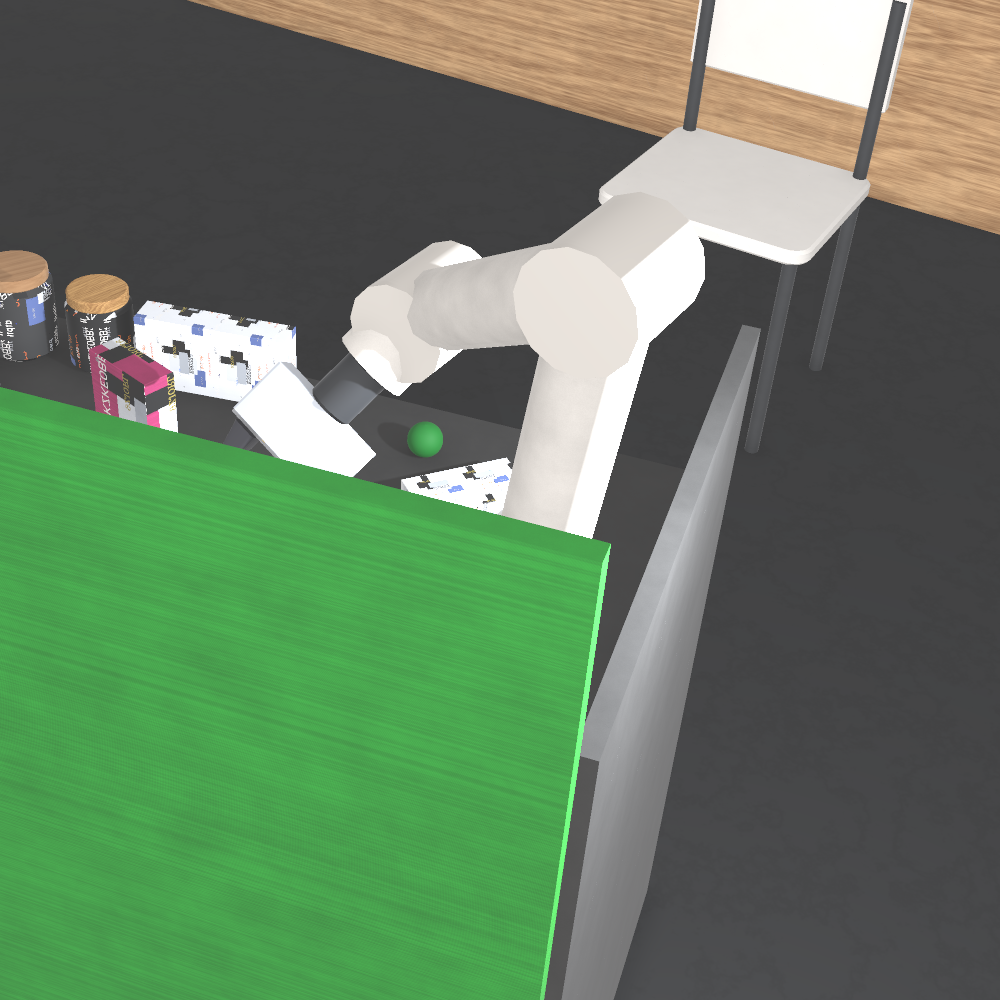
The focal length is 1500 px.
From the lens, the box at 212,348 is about 1.71 m away.
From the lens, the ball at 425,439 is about 1.66 m away.
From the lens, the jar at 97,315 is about 1.72 m away.
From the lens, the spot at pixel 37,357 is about 1.78 m away.
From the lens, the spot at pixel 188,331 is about 1.71 m away.
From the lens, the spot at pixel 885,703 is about 2.50 m away.
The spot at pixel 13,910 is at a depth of 1.34 m.
